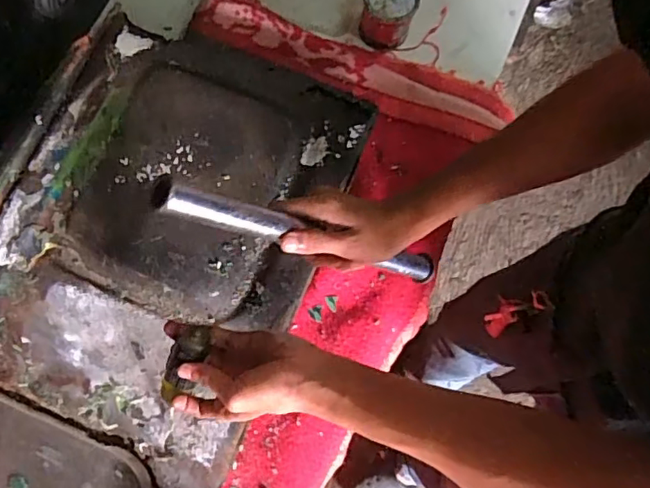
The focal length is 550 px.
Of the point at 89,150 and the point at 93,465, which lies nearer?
the point at 93,465

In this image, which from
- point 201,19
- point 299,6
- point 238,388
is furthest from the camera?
point 299,6

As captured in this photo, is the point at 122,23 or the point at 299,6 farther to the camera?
the point at 299,6

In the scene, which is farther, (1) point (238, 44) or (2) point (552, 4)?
(2) point (552, 4)

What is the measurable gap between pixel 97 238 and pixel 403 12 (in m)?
0.48

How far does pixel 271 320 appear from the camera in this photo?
23.79 inches

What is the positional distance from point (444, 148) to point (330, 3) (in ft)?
0.89

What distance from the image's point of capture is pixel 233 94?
0.67 m

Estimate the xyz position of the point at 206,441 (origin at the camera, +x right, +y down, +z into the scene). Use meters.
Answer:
(-0.124, 0.204, 0.569)

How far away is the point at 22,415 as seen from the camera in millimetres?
564

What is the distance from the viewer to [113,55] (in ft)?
2.15

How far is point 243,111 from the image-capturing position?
66.1cm

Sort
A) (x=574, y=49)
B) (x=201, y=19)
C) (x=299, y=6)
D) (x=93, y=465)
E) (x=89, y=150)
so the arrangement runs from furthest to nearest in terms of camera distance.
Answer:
1. (x=574, y=49)
2. (x=299, y=6)
3. (x=201, y=19)
4. (x=89, y=150)
5. (x=93, y=465)

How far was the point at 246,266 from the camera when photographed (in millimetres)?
622

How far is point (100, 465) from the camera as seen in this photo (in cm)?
57.0

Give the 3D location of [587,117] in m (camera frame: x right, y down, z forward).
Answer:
(0.218, -0.106, 0.478)

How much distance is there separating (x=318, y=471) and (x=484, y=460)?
29.1 cm

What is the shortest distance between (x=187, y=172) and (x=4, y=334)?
10.50 inches

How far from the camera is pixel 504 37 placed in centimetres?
79.4

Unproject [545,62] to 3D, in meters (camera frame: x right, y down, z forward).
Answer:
(0.596, -0.497, 1.546)

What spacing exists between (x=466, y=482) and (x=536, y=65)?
4.591 feet

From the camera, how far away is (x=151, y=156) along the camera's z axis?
2.096 ft

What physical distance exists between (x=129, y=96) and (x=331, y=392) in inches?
17.09
